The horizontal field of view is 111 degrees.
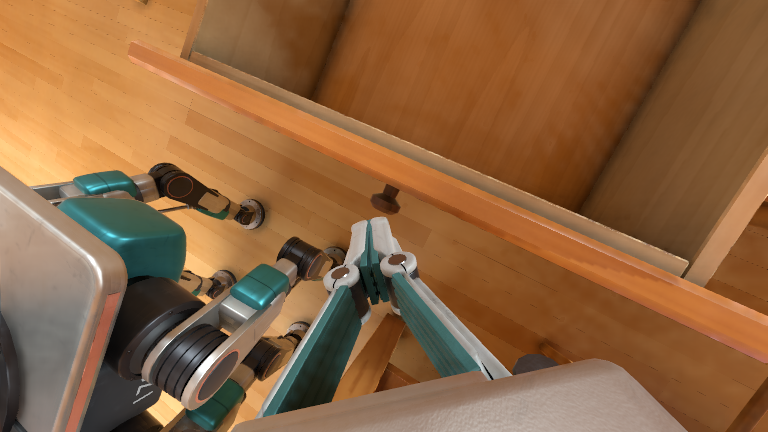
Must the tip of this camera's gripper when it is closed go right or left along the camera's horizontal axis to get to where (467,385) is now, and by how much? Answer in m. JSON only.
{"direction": "right", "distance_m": 0.021}

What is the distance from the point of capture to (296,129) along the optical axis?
0.568 ft

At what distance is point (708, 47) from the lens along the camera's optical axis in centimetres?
21.4

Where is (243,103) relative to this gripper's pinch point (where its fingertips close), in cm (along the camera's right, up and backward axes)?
(-9.0, 9.5, -1.2)

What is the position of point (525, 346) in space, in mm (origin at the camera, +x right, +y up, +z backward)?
(348, -321, -661)

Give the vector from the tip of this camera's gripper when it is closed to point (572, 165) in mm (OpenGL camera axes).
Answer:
(215, 74, -126)

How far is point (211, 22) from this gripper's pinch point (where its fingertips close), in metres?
0.235

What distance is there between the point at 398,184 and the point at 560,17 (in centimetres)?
30.6

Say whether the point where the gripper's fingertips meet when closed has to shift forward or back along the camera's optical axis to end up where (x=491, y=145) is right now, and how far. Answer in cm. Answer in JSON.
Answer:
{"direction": "forward", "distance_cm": 14.8}

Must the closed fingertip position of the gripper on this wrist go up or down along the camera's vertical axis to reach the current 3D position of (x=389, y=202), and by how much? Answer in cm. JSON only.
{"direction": "up", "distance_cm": 3.1}

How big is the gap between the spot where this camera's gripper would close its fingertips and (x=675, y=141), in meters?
0.233

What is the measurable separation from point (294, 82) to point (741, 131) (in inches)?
15.09

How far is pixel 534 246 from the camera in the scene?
5.45 inches

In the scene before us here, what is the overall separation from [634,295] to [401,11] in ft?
1.250

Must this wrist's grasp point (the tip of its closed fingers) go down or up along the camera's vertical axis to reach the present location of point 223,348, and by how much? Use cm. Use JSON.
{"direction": "down", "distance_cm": 14.3}

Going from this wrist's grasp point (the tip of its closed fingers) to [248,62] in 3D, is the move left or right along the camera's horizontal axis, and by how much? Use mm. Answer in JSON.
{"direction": "left", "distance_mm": 131}

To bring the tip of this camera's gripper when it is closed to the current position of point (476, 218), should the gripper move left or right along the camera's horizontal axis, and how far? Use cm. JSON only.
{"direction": "right", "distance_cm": 5.7}

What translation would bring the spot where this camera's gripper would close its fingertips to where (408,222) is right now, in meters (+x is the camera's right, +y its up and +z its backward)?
(0.073, 0.001, -0.560)

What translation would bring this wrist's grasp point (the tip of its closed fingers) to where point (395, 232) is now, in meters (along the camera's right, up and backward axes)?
(0.038, -0.027, -0.570)

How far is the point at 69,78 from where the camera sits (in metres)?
1.093
